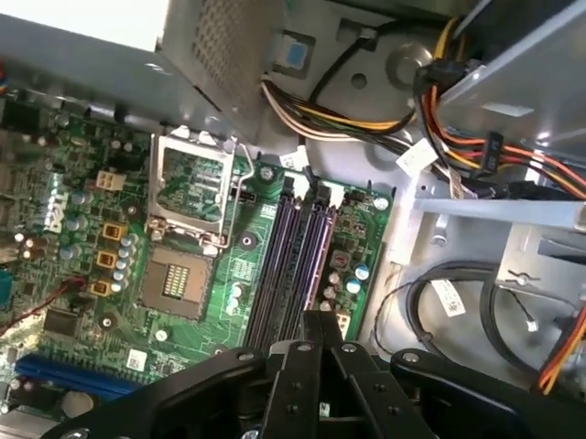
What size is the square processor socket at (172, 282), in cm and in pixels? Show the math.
Actual size ~ 4.1 cm
Endpoints: (145, 276), (207, 290)
Apparent size = sqrt((207 - 145)**2 + (290 - 276)**2) = 64 px
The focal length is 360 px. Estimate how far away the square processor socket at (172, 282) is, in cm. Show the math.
Distance from the camera = focal length * actual size / apparent size = 360 * 4.1 / 64 = 23.1 cm
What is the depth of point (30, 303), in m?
0.234
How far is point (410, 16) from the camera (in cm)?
21.6
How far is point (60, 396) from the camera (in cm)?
23.4
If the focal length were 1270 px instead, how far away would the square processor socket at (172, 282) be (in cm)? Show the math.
Distance from the camera = focal length * actual size / apparent size = 1270 * 4.1 / 64 = 81.4 cm
